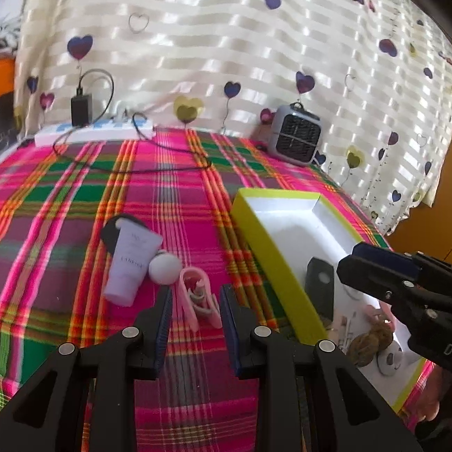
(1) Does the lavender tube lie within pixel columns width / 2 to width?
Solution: No
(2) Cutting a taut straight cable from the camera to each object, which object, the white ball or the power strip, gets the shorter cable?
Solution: The white ball
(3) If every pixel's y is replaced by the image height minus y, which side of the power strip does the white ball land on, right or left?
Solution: Right
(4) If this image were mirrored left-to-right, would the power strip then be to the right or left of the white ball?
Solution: Right
